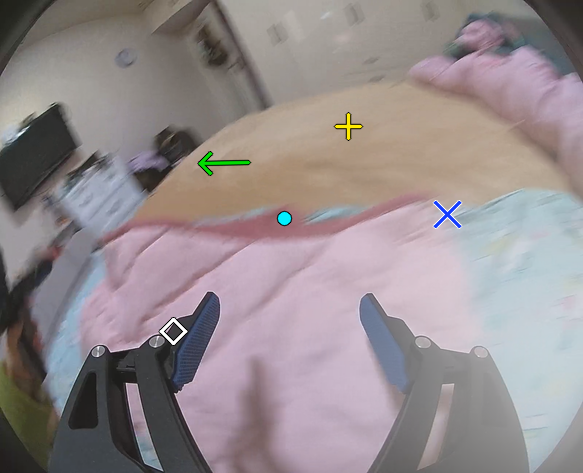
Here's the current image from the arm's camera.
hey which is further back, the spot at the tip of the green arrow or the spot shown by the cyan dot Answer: The spot at the tip of the green arrow
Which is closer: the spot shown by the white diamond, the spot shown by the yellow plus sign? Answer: The spot shown by the white diamond
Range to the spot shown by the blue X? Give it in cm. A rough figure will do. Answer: 26cm
